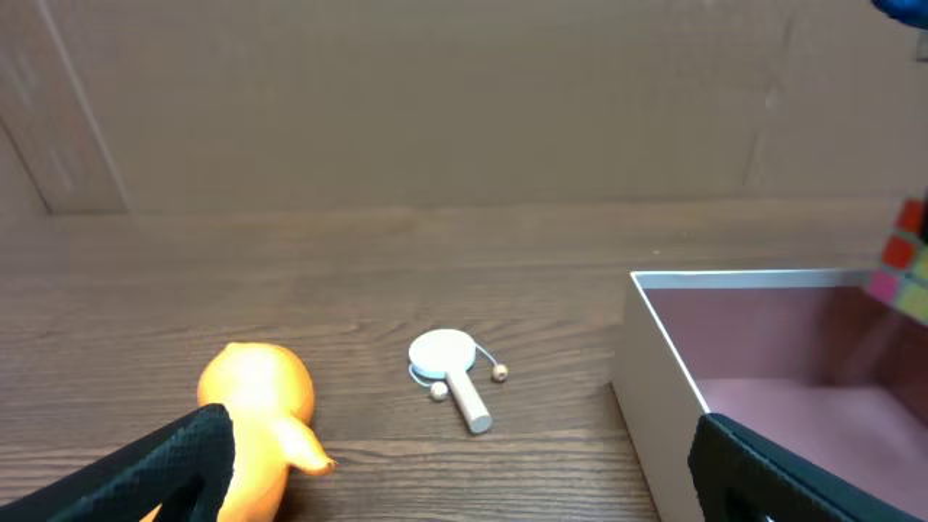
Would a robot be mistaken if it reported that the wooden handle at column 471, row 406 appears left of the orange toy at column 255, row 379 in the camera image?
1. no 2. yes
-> 2. yes
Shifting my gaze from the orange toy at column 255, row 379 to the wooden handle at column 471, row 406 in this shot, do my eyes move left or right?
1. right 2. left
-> 1. right
